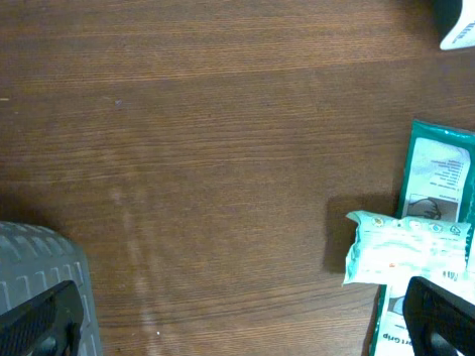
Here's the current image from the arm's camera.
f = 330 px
Along the tool axis, the green Knorr packet located at [467, 176] sits beyond the tool tip by 9.9 in.
The sideways correction needed to align the end effector with the green Knorr packet located at [467, 176] is 9.6 in to the right.
